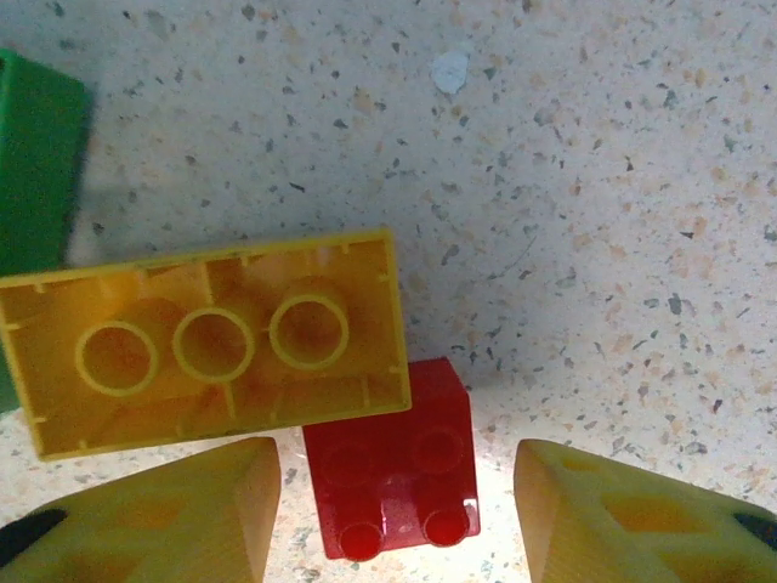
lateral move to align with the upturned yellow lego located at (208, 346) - 3 cm to the left
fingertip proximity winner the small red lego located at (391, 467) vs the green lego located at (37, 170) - the small red lego
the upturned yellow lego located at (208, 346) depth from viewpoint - 8 cm
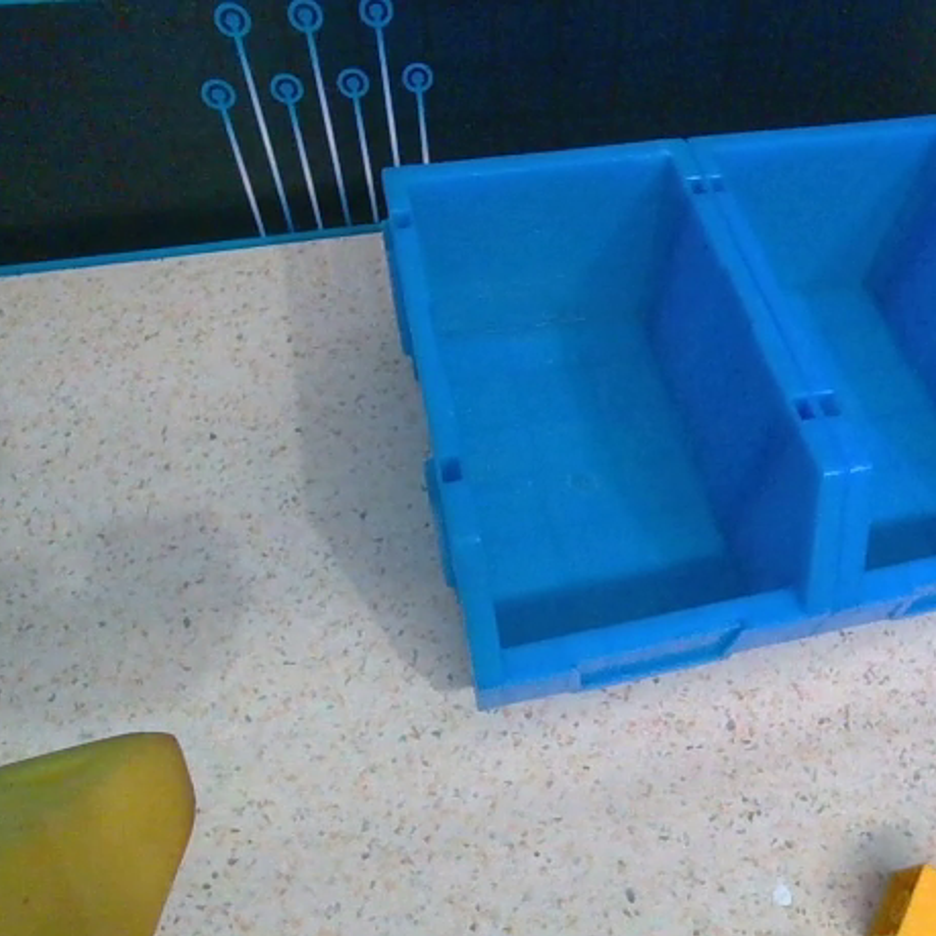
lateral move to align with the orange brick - 13 cm to the right
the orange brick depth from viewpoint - 30 cm
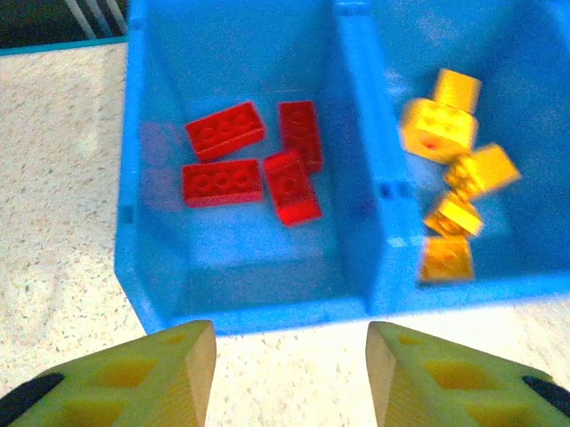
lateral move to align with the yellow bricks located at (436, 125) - 12 cm to the right
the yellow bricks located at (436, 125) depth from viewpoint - 29 cm
